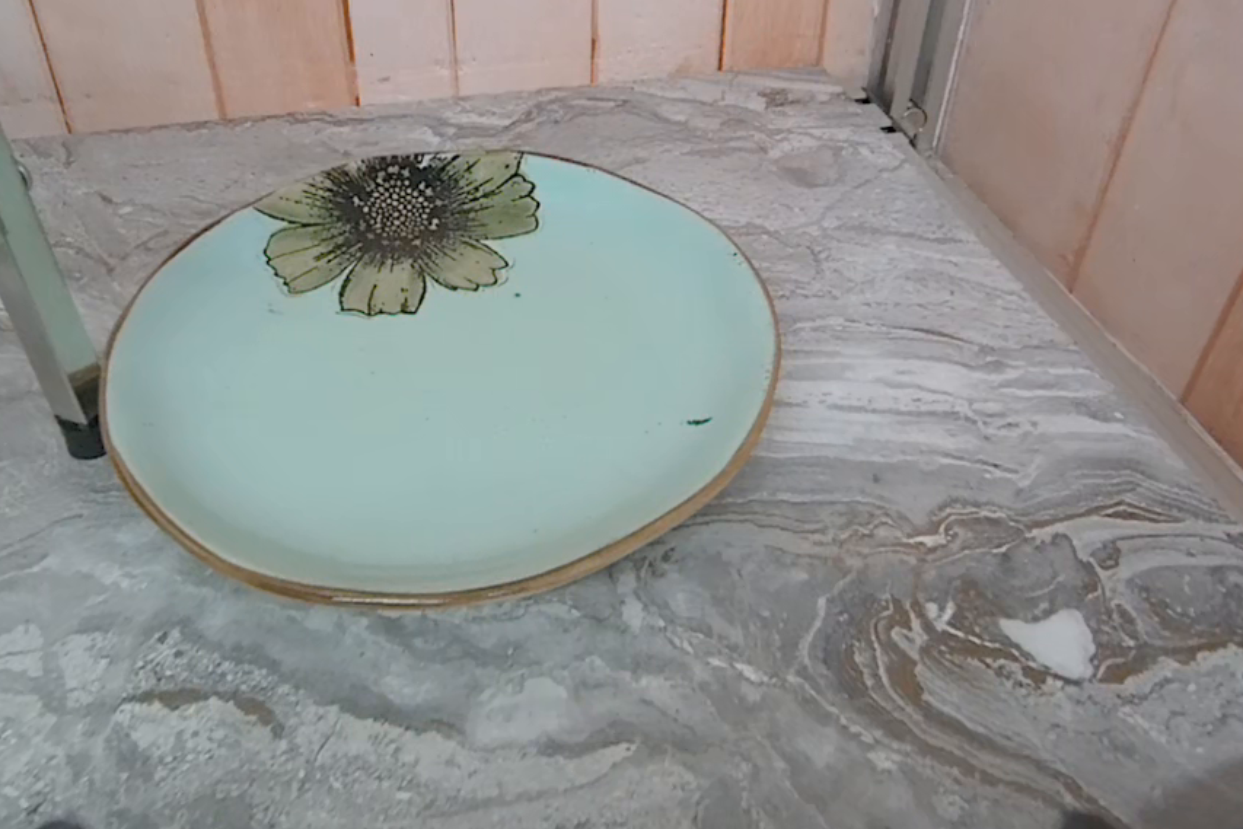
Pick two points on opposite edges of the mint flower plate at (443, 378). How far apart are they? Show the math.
True size ≈ 19.2 cm
Edges: (103, 402), (779, 354)
Apparent size = √((779 − 103)² + (402 − 354)²) = 678 px
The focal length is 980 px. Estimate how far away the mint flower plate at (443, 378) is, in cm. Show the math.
Depth = focal length × true size / apparent size = 980 × 19.2 / 678 = 27.8 cm
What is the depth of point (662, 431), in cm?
27.9
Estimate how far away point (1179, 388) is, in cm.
37.2
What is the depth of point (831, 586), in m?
0.252
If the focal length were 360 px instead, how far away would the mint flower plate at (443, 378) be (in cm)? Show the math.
Depth = focal length × true size / apparent size = 360 × 19.2 / 678 = 10.2 cm
